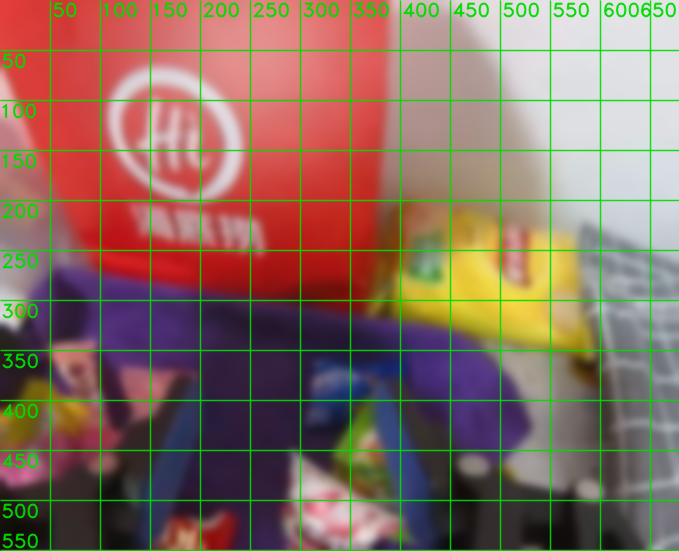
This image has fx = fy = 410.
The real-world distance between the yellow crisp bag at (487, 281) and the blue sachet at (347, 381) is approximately 123 millimetres.
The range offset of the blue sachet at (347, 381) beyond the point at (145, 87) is 79 millimetres.
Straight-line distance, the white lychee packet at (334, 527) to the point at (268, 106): 199 millimetres.
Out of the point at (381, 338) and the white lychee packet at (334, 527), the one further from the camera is the point at (381, 338).
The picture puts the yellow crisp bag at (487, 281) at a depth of 283 millimetres.
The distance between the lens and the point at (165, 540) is 170 millimetres.
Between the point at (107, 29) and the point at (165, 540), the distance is 263 millimetres.
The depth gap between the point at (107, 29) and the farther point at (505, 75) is 123 millimetres.
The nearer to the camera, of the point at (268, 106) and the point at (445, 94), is the point at (268, 106).
